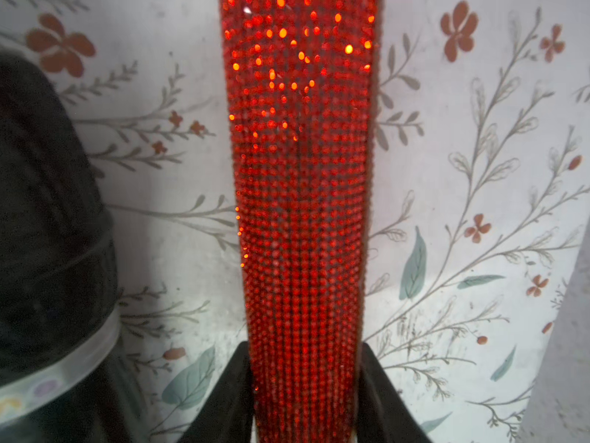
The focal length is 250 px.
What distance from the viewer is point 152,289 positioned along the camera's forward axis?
0.096m

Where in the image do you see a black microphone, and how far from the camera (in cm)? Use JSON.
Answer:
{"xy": [30, 229], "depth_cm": 5.0}

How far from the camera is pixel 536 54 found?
0.315 feet

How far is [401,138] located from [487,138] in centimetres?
4.2

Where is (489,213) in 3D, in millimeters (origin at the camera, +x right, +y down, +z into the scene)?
(94, -3, 115)

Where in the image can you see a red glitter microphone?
(301, 192)

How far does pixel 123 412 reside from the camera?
8.2 cm

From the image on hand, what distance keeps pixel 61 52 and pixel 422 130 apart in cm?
11.9

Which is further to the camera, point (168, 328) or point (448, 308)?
point (448, 308)

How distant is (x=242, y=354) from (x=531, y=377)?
0.674 ft

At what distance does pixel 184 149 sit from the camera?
3.28 inches

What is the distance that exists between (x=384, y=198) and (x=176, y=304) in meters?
0.092

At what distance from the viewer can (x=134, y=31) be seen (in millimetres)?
72

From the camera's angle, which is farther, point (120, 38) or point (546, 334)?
point (546, 334)

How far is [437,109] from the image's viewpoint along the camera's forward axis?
9.5 cm

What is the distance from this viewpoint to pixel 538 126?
4.18 inches

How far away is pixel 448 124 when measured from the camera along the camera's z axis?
0.098 meters

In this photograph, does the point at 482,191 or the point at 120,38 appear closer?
the point at 120,38

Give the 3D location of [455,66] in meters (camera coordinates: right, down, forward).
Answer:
(0.062, -0.055, 0.091)
